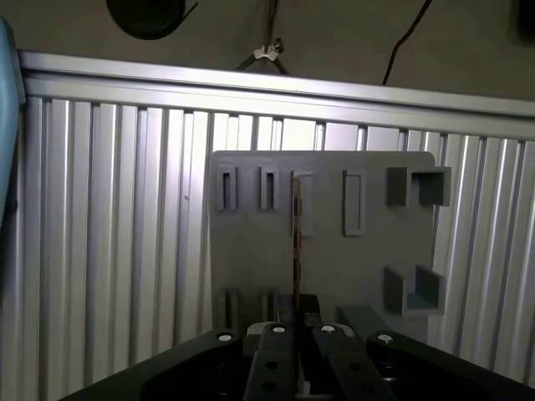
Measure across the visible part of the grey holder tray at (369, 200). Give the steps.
Physical span ≈ 20.6 cm
Opposite edges: (211, 239), (431, 246)
Span in pixels = √((431 − 211)² + (246 − 239)²) = 220 px
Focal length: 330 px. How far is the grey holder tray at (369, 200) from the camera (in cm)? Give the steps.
Distance = focal length × physical span ÷ span in pixels = 330 × 20.6 ÷ 220 = 30.9 cm
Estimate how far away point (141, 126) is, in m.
0.290
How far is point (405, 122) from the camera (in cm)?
30.6
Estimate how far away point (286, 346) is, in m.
0.104
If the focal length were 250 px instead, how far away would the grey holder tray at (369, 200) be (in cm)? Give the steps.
Distance = focal length × physical span ÷ span in pixels = 250 × 20.6 ÷ 220 = 23.4 cm
